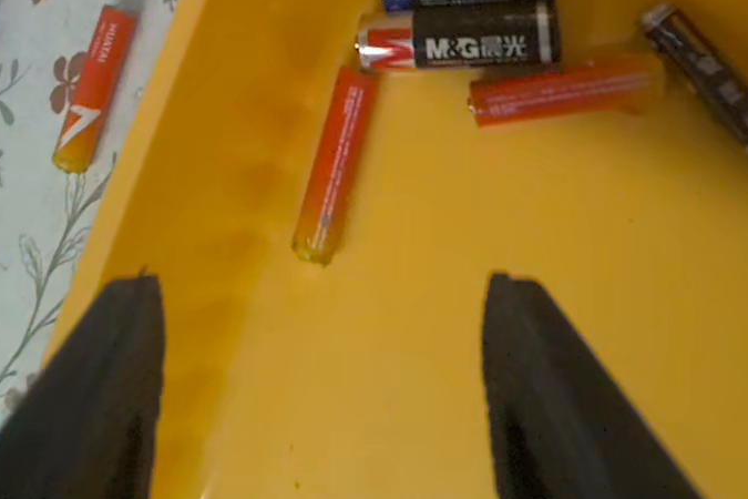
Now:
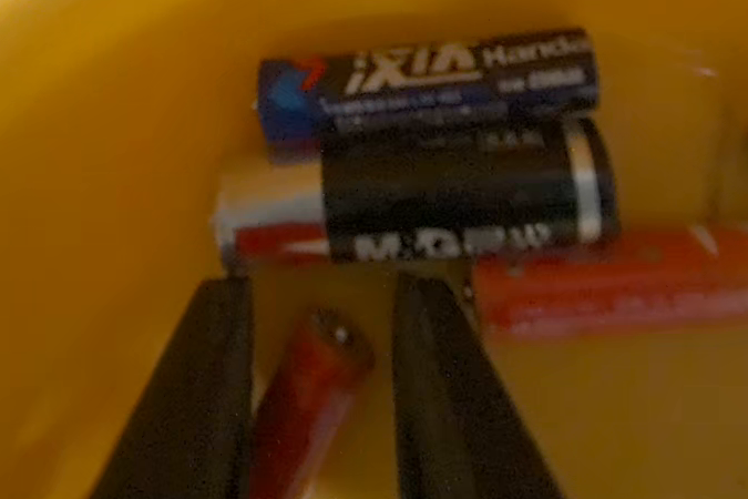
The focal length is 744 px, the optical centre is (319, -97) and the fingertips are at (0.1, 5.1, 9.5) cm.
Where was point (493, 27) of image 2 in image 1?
out of view
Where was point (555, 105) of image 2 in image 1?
out of view
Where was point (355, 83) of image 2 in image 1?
out of view
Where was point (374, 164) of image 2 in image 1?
[437, 11]
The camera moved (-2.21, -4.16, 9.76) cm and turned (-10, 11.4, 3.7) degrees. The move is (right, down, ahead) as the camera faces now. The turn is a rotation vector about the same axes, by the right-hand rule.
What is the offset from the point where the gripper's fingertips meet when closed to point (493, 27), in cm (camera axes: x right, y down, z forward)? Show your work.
Match in image 1: out of view, so can't triangulate
Depth by eye: about 10.1 cm
Right of the camera = (x - centre x) * depth / focal length = (493 - 319) * 10.1 / 744 = 2.4 cm
Down from the camera = (y - centre y) * depth / focal length = (27 - (-97)) * 10.1 / 744 = 1.7 cm
From the fingertips = (right, down, depth) - fingertips = (2.4, 1.7, 10.1) - (0.1, 5.1, 9.5) = (2.3, -3.4, 0.6) cm
Between the fingers? no
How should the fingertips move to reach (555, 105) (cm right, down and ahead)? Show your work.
Match in image 1: out of view, so can't triangulate
Depth by eye: about 9.2 cm
Right of the camera: about 2.9 cm
Down from the camera: about 2.3 cm
From the fingertips = (right, down, depth) - fingertips = (2.9, 2.3, 9.2) - (0.1, 5.1, 9.5) = (2.8, -2.8, -0.3) cm
Between the fingers? no
